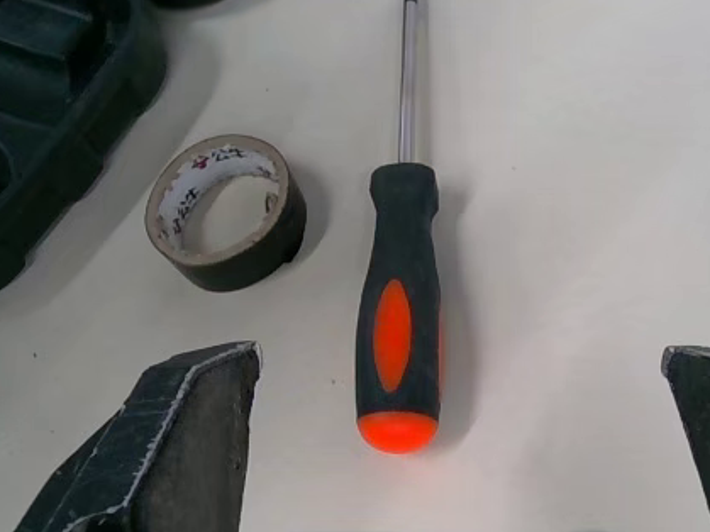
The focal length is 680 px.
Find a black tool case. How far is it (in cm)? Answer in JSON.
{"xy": [27, 53], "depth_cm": 25.6}
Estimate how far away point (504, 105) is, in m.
0.231
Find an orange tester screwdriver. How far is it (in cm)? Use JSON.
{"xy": [400, 299], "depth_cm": 19.1}
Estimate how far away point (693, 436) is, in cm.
9.8
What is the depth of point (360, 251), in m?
0.221
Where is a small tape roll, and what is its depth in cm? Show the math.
Pixel: (216, 161)
Edge pixels: (156, 247), (293, 179)
Size in pixels = sqrt((293 - 156)**2 + (247 - 179)**2) = 153 px
True size ~ 4.9 cm
Depth = focal length * true size / size in pixels = 680 * 4.9 / 153 = 21.8 cm
